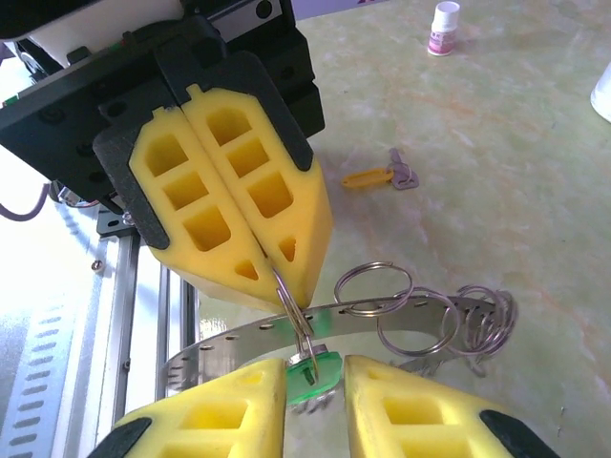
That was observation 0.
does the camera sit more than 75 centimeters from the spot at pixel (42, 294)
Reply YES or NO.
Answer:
NO
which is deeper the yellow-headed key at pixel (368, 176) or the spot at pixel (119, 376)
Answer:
the yellow-headed key at pixel (368, 176)
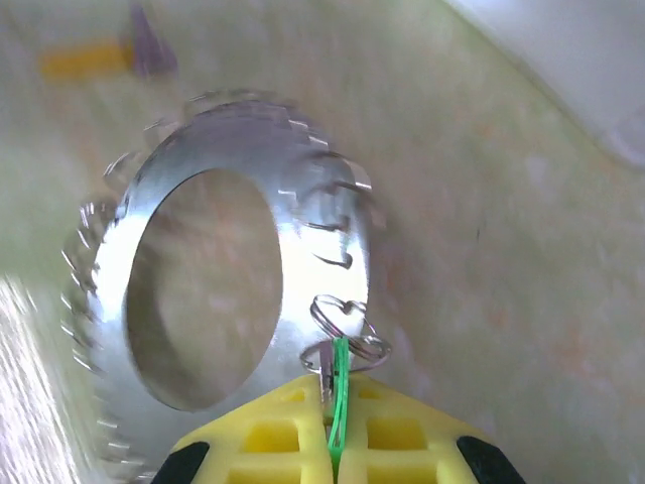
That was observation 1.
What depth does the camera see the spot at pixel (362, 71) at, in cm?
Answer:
roughly 25.1 centimeters
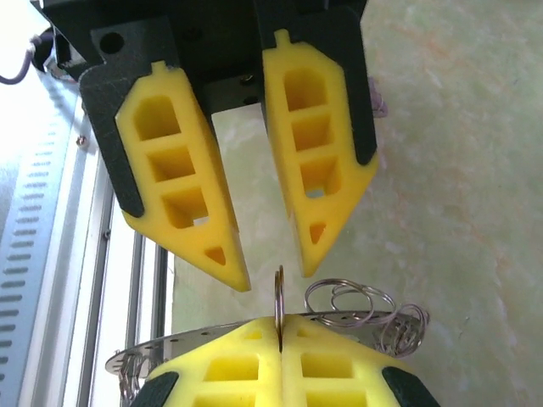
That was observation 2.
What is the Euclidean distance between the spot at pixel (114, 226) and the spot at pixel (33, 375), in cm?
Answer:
roughly 11.8 centimeters
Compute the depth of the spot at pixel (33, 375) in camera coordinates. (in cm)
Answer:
roughly 23.3 centimeters
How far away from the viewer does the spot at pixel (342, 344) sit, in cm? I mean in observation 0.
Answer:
roughly 26.6 centimeters
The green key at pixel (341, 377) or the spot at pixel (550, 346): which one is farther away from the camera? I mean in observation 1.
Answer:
the spot at pixel (550, 346)
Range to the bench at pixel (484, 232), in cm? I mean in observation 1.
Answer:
roughly 23.3 centimeters
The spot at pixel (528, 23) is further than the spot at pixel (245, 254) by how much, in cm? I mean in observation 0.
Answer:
roughly 36.4 centimeters
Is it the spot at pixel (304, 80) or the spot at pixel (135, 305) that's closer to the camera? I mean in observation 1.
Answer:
the spot at pixel (135, 305)
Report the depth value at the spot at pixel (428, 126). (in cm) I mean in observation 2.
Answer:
roughly 32.5 centimeters
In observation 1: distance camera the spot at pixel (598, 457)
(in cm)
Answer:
roughly 20.5 centimeters
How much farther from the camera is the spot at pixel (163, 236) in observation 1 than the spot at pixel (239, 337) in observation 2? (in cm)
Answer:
11.7 centimeters
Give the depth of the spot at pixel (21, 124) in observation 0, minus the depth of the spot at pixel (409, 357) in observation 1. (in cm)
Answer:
-9.5 centimeters
